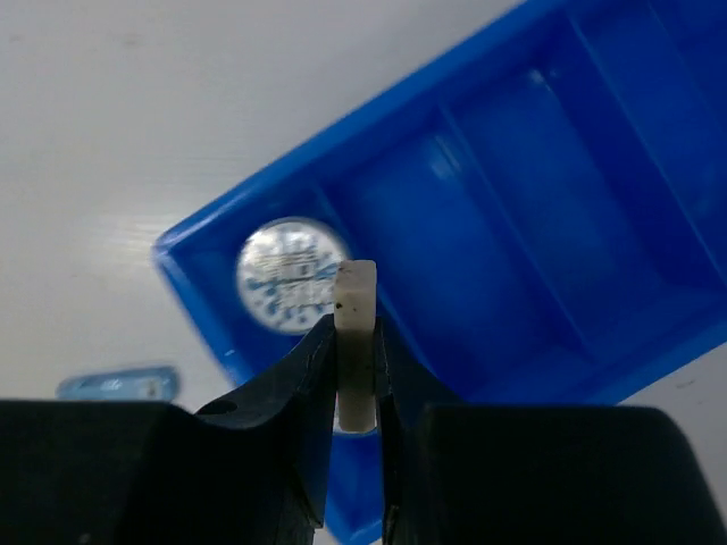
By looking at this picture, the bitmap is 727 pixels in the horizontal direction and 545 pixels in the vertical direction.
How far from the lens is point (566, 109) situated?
287mm

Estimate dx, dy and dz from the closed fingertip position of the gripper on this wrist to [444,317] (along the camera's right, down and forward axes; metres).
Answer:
(0.054, 0.014, 0.156)

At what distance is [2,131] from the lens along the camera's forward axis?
1.019 ft

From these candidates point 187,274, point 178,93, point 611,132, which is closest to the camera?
point 187,274

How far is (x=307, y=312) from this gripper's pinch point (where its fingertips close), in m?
0.091

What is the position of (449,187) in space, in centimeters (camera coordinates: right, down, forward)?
(5.0, -5.4, 29.8)

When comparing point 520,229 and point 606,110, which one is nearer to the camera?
point 606,110

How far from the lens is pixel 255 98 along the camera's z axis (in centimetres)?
30.2

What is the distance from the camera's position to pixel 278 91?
301mm

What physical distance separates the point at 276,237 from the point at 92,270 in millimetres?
173

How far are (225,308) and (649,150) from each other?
246 millimetres

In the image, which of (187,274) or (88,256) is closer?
(187,274)

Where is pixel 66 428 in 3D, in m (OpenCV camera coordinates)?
(-0.023, 0.012, 0.033)

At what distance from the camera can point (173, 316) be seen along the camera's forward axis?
31.6 centimetres

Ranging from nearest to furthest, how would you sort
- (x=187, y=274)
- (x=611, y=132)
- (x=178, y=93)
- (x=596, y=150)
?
(x=187, y=274) → (x=611, y=132) → (x=596, y=150) → (x=178, y=93)

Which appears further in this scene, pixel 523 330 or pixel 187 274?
pixel 523 330

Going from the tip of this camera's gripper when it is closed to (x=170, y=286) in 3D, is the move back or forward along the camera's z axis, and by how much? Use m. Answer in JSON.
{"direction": "forward", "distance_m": 0.081}

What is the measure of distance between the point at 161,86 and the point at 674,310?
14.04 inches

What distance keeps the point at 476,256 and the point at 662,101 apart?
0.514ft

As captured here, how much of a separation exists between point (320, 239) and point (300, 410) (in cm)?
16.2

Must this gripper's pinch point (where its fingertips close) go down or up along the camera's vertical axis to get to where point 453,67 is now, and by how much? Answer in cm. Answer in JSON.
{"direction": "up", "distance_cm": 11.9}

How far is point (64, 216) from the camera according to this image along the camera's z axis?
31.4cm

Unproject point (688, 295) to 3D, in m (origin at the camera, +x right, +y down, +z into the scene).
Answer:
(0.186, 0.016, 0.261)

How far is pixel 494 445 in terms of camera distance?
1.27 inches

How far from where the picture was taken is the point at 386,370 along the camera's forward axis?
0.316 feet

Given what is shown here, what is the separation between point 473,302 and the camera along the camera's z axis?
0.303m

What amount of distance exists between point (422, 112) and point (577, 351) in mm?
170
